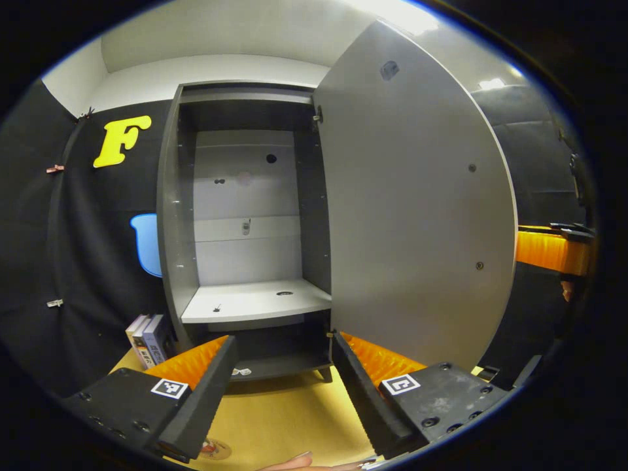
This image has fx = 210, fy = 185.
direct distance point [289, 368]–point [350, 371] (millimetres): 443
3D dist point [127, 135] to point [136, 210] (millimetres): 458
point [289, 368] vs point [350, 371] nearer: point [350, 371]
